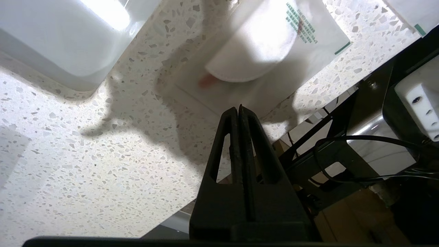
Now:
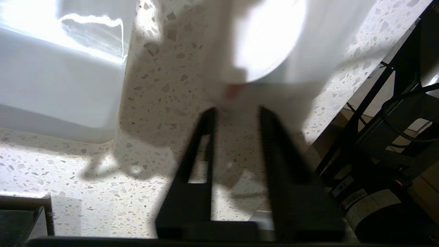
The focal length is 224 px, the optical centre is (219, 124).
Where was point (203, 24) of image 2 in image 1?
[217, 24]
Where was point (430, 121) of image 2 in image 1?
[344, 167]
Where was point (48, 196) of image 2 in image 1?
out of view
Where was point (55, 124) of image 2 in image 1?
[37, 55]
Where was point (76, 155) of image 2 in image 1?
[50, 92]
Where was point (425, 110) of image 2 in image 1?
[343, 156]
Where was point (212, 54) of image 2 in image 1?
[214, 50]
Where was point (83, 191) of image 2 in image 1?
[38, 131]
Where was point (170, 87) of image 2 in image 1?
[169, 63]
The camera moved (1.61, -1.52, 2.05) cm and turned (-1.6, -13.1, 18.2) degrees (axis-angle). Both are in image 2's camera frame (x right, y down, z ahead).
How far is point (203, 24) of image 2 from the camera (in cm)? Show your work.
Same point in image 1: (217, 24)
Lens distortion: small
Corrected for the turn = (217, 24) rotated by (1.6, 13.1, -18.2) degrees = (235, 13)
Disparity in x = 235 - 203 = 32 px
Pixels from centre = 235 - 219 = 16 px
Depth = (focal length * move right - pixels from centre * move ahead) / disparity = (224 * 1.61 - 16 * 2.05) / 32 = (360.64 - 32.8) / 32 = 327.84 / 32 = 10.2 cm
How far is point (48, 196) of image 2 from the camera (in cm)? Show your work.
Same point in image 1: out of view, so can't triangulate
Depth ~ 16.0 cm
